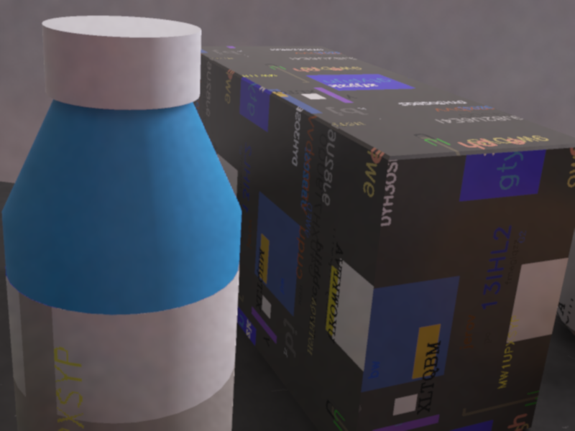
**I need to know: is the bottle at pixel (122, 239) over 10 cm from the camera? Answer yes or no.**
yes

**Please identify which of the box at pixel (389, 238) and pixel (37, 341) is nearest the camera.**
pixel (37, 341)

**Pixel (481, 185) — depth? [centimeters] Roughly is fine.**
19 cm

